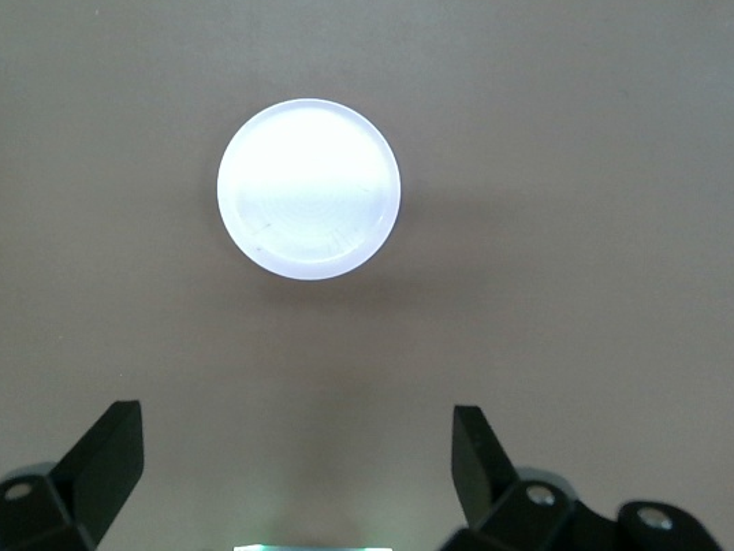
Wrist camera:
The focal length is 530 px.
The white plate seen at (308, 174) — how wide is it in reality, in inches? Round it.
7 inches
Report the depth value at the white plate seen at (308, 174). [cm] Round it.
54 centimeters
